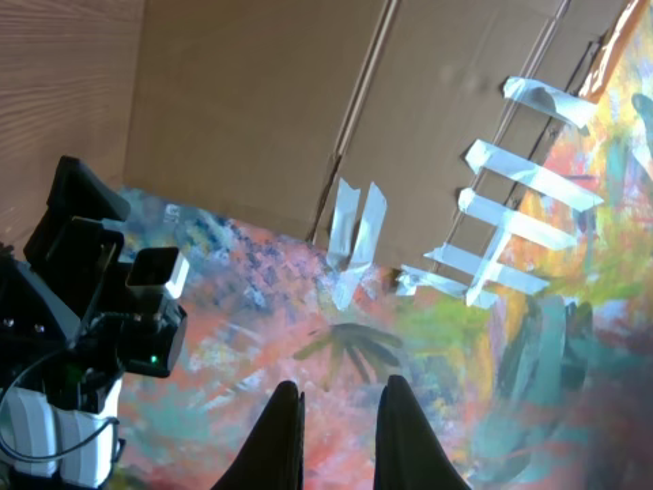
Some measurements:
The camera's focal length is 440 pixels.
Which object has the greater depth, the surface at (625, 193) or the surface at (372, 395)? Reply in plain English.
The surface at (372, 395) is further.

Which would the camera see as farther away: the surface at (531, 342) or the surface at (99, 403)? Reply in plain English.
That would be the surface at (531, 342).

Check whether the surface at (46, 374) lies at a greater depth than the surface at (444, 434).
No

How far is the surface at (467, 361) from where the picture was taken? Report lengths in centimeters. Reply in plain English.
122.5 centimeters from the camera.

Distance, the surface at (467, 361) to the surface at (444, 434)? Report lengths in centimeters. Reply in plain English.
Close to 29.5 centimeters.

